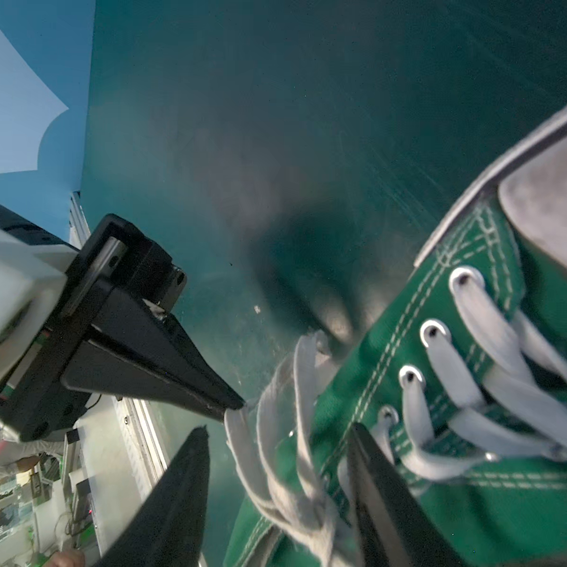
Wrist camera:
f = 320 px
Looking at this frame, how far are the fingertips from the green sneaker at x=528, y=382?
Options: 6.9 cm | 13.9 cm
6.9 cm
